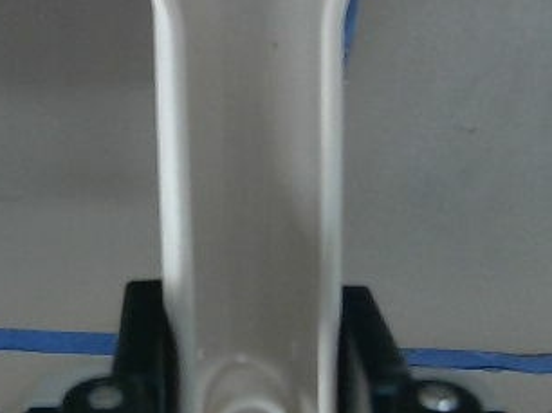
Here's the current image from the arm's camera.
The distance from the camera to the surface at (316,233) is 14.6 centimetres.
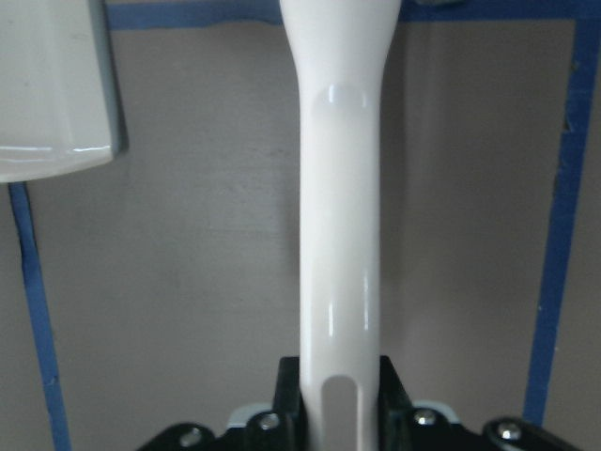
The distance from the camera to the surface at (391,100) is 17.6 centimetres.
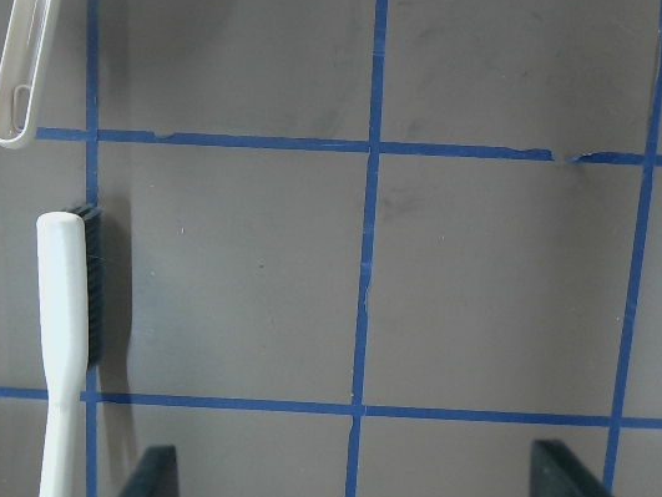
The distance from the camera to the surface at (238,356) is 52.5 centimetres.
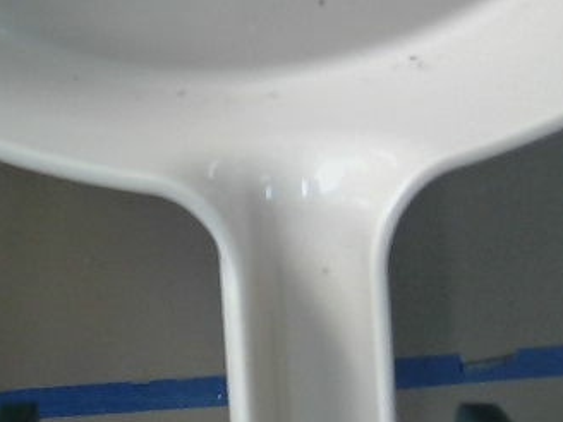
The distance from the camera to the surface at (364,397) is 17.4 centimetres.
